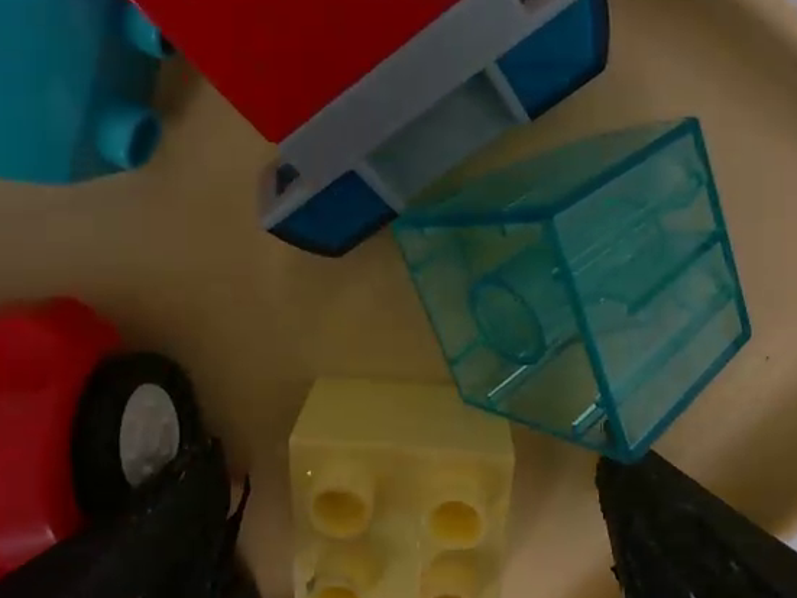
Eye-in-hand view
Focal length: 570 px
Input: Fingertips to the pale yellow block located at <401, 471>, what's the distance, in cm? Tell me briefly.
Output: It's 1.7 centimetres.
